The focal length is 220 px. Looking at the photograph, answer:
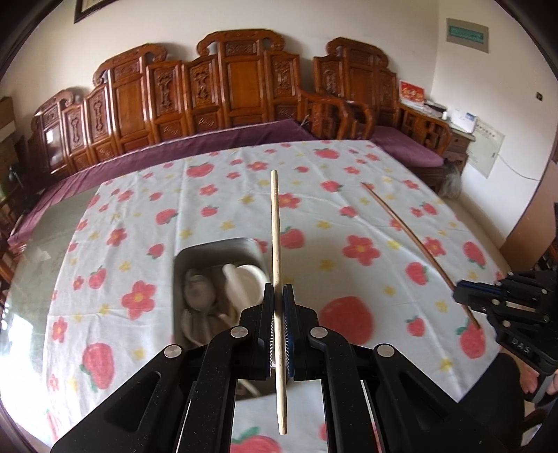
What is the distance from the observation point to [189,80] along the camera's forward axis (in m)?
0.913

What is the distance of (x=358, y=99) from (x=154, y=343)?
163.7 centimetres

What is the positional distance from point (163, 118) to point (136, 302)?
1.161 meters

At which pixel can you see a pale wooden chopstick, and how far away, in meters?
(276,227), 0.153 meters

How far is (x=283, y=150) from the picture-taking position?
0.630 metres

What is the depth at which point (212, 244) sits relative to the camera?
296 mm

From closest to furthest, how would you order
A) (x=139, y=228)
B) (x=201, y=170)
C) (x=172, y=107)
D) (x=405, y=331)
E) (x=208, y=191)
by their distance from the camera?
(x=405, y=331), (x=139, y=228), (x=208, y=191), (x=201, y=170), (x=172, y=107)

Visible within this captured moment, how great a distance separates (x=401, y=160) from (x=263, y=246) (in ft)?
3.009

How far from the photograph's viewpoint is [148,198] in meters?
0.463

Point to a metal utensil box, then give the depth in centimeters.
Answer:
[223, 247], 30.4 centimeters

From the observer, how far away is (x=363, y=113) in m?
0.796

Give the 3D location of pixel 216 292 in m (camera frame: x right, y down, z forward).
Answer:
(-0.090, 0.080, 0.297)

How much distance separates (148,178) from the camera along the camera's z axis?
53.0 cm

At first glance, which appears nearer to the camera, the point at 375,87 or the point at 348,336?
the point at 348,336

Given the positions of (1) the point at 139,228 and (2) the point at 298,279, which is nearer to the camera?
(2) the point at 298,279

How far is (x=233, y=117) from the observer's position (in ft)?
3.638

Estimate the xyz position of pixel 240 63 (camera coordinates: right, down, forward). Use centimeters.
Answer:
(-22.1, -101.0, 93.0)

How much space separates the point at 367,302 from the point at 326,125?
882 mm

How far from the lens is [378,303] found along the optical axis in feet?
0.942
